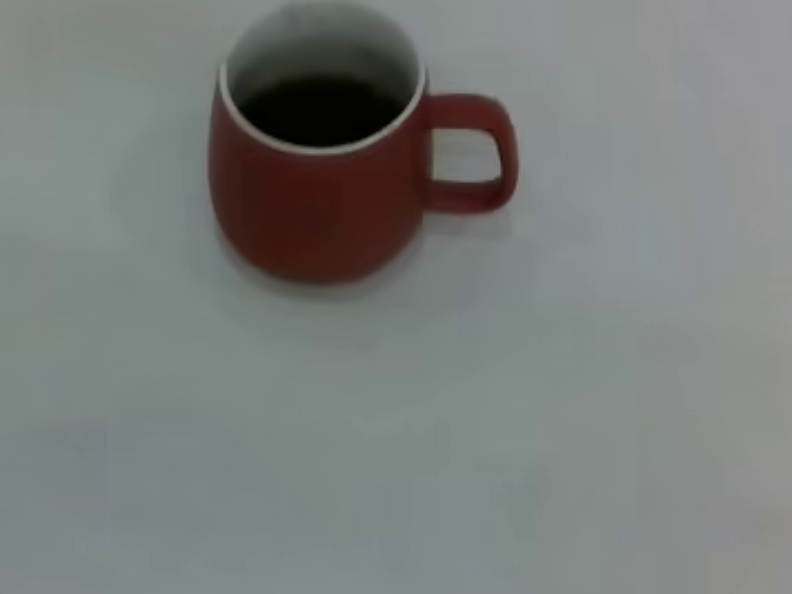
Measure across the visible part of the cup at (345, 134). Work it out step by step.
Actual size ≈ 11.0 cm
Edges: (282, 8), (402, 247)
Size in pixels = sqrt((402 - 282)^2 + (247 - 8)^2) = 267 px
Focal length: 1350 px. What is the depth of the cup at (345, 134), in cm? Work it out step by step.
Distance from the camera = focal length * actual size / size in pixels = 1350 * 11.0 / 267 = 55.6 cm
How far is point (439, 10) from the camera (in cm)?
66.4
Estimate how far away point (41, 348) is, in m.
0.575
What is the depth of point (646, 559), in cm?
51.8
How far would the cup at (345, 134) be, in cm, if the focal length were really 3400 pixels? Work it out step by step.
Distance from the camera = focal length * actual size / size in pixels = 3400 * 11.0 / 267 = 140.1 cm
